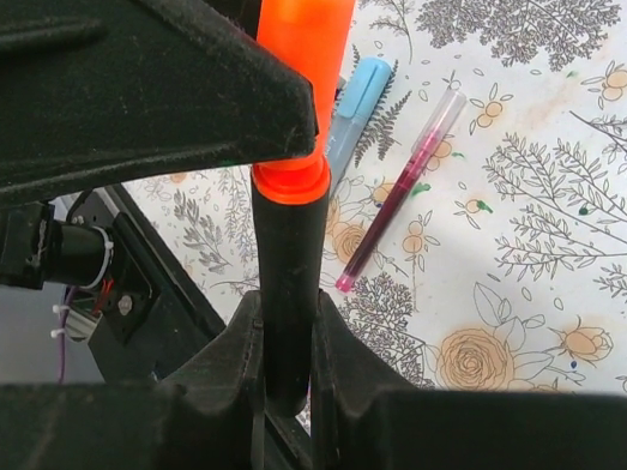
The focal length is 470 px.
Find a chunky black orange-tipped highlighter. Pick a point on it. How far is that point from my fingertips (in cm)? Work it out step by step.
Where the fingertips would meet: pixel (292, 303), depth ≈ 14.9 cm
Chunky black orange-tipped highlighter: pixel (305, 18), depth ≈ 7.3 cm
Forward = object depth - fingertip depth = 7.3 - 14.9 = -7.6 cm
Right of the fingertips ≈ 0.3 cm
Down from the fingertips ≈ -5.4 cm
Total distance = sqrt(forward^2 + right^2 + down^2) = sqrt((-7.6)^2 + 0.3^2 + (-5.4)^2) = 9.3 cm
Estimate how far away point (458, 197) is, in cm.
27.6
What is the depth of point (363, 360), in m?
0.091
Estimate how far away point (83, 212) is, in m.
0.549
